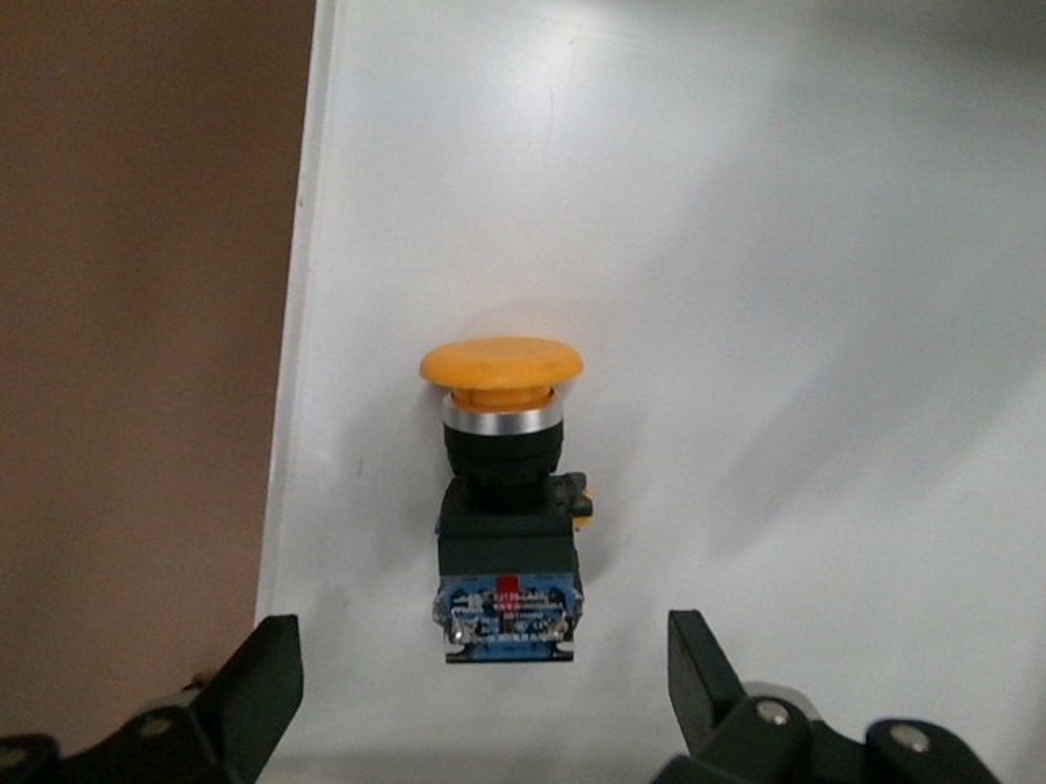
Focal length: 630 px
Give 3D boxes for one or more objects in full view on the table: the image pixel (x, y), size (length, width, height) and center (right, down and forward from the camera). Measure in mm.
1. orange push button switch: [502, 373], [37, 15, 34], [-5, -6, 155] mm

